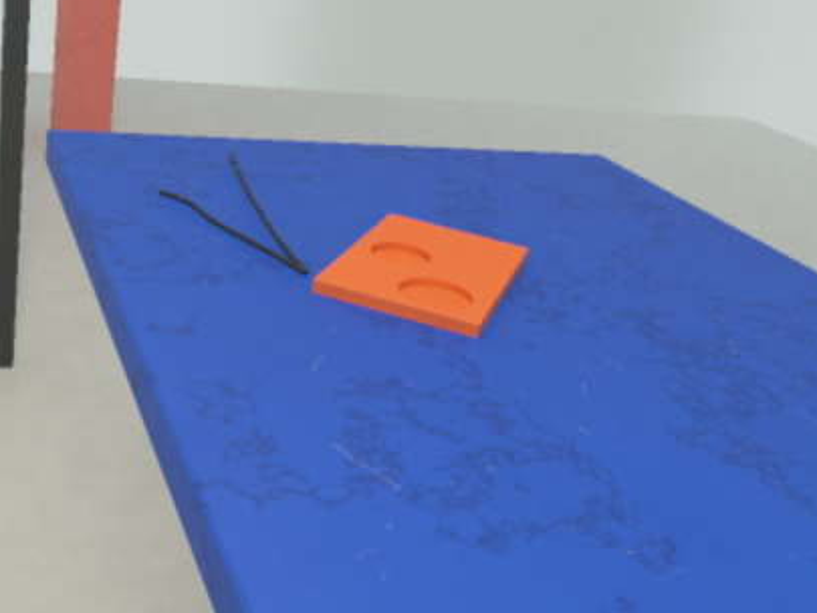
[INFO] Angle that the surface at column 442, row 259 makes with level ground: 0 degrees
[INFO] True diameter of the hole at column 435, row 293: 4.6 cm
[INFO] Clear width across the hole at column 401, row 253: 4.1 cm
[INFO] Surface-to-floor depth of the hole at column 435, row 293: 0.5 cm
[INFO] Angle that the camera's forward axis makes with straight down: 67 degrees
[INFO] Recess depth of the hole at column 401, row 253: 0.5 cm
